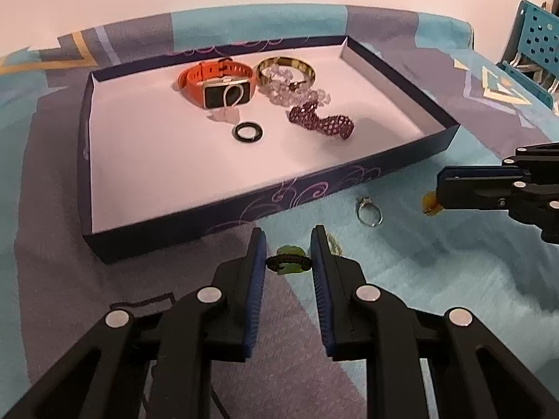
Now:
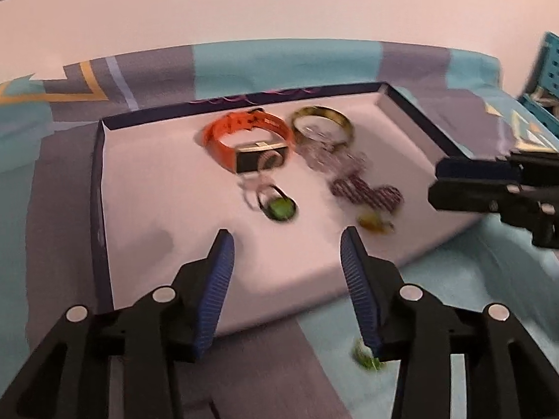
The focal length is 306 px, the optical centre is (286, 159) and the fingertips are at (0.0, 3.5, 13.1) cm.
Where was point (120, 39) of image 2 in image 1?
[107, 11]
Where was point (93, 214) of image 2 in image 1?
[80, 140]
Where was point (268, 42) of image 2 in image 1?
[238, 7]
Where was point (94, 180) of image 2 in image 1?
[83, 116]
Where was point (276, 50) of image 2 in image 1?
[245, 13]
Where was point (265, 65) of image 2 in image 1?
[236, 26]
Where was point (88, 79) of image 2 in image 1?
[79, 46]
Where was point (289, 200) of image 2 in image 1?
[254, 125]
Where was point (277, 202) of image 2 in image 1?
[243, 128]
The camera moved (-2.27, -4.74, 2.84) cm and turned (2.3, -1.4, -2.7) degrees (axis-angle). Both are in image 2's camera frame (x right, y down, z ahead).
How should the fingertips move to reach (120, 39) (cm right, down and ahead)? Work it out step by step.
In image 1: (107, 11)
Lens distortion: too large to triangulate
Estimated depth ≈ 26.5 cm
Right of the camera ≈ -17.1 cm
Down from the camera ≈ -12.3 cm
From the fingertips = (right, down, depth) - fingertips = (-17.1, -12.3, 26.5) - (0.0, 3.5, 13.1) = (-17.1, -15.8, 13.4) cm
Between the fingers? no
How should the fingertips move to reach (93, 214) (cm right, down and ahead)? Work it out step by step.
In image 1: (80, 140)
Lens distortion: too large to triangulate
Estimated depth ≈ 15.5 cm
Right of the camera ≈ -11.6 cm
Down from the camera ≈ 3.4 cm
From the fingertips = (right, down, depth) - fingertips = (-11.6, 3.4, 15.5) - (0.0, 3.5, 13.1) = (-11.6, -0.1, 2.4) cm
Between the fingers? no
